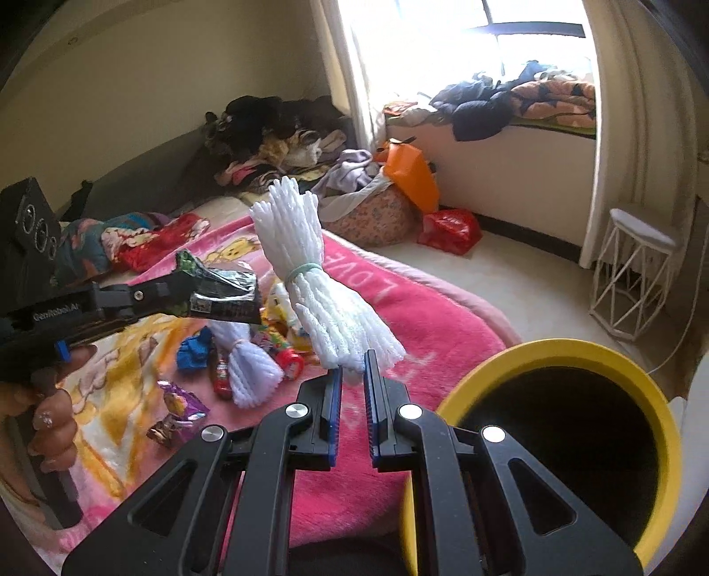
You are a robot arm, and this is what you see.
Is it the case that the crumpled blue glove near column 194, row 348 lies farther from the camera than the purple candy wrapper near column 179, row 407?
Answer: yes
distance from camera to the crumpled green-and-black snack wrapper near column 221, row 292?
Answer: ~17.1 cm
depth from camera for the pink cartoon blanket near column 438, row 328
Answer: ~30.1 cm
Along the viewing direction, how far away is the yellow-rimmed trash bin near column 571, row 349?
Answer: ~19.6 cm
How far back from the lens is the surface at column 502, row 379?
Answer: ~20.1 cm
